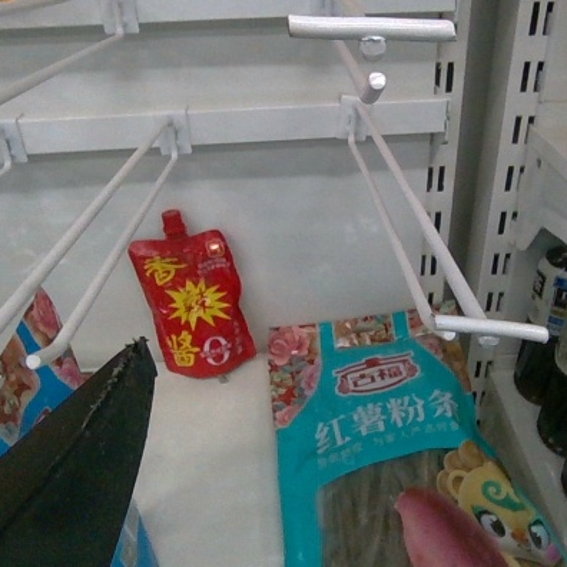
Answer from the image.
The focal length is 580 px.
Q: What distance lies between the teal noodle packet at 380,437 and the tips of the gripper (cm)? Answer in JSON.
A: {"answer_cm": 38.3}
